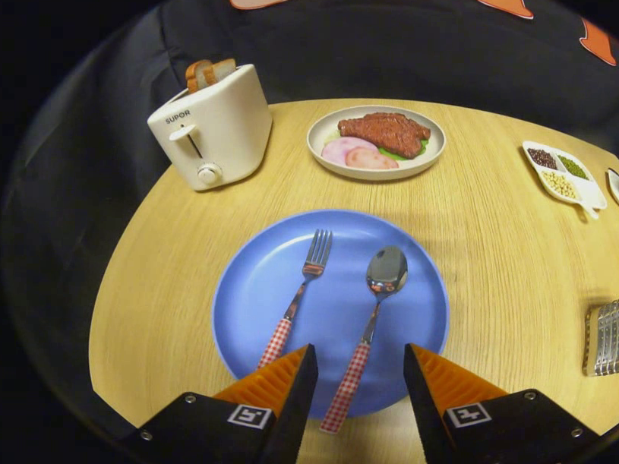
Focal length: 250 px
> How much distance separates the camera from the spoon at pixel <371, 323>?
19.7 centimeters, roughly.
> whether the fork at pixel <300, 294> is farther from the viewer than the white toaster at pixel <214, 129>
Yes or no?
No.
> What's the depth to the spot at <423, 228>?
The depth is 25.3 centimeters.
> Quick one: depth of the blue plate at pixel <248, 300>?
Approximately 23.2 centimeters.
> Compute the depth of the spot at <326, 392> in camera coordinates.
About 16.4 centimeters.
